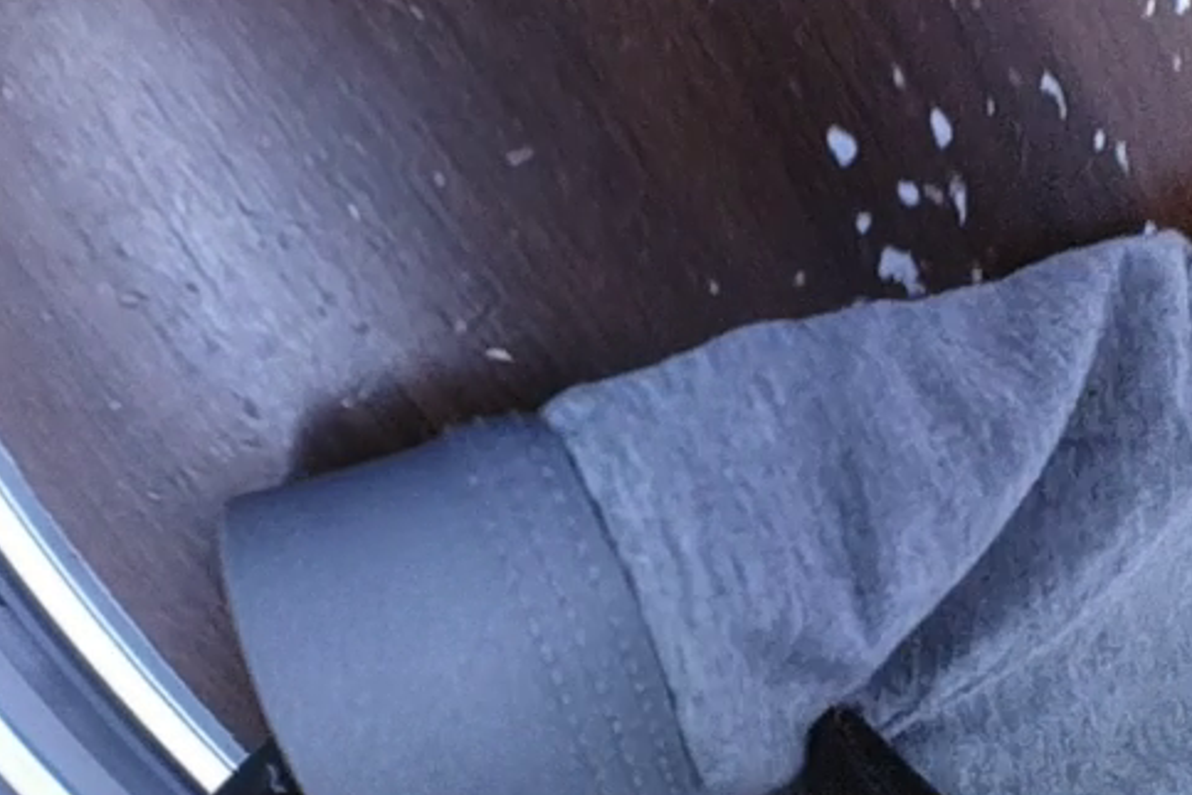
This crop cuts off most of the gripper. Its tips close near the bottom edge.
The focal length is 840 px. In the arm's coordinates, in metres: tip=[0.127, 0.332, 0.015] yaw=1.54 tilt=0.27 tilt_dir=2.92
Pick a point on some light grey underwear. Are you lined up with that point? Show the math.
Light grey underwear: pixel (990, 467)
Spot straight below the gripper: (567, 733)
Offset right in the image ≈ 0.043 m
Offset up in the image ≈ 0.040 m
Image right, in the arm's axes = (cos(yaw), sin(yaw)) = (cos(1.54), sin(1.54)) = (0.031, 1.000)
Image up, in the arm's axes = (-sin(yaw), cos(yaw)) = (-1.000, 0.031)
Move = offset right × image right + offset up × image up = 0.043 × (0.031, 1.000) + 0.040 × (-1.000, 0.031) = (-0.039, 0.044) m
New position = tip + move = (0.127, 0.332) + (-0.039, 0.044) = (0.088, 0.376) m
Length of the move = √((-0.039)² + 0.044²) = 0.059 m
Lined up (within 0.02 m)? 0.059 ≥ 0.02, so no
